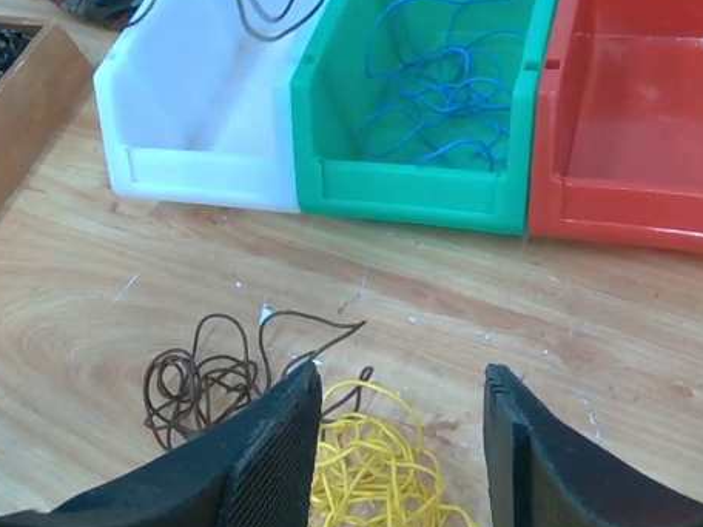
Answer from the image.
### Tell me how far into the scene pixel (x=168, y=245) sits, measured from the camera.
Roughly 16.2 inches.

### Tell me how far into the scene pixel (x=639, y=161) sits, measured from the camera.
Roughly 13.7 inches.

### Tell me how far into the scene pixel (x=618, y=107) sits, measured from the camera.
Roughly 14.6 inches.

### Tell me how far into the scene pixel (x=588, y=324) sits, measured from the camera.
Roughly 12.1 inches.

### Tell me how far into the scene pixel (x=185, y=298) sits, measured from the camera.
Roughly 15.2 inches.

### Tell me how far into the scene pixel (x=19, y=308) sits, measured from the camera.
Roughly 16.4 inches.

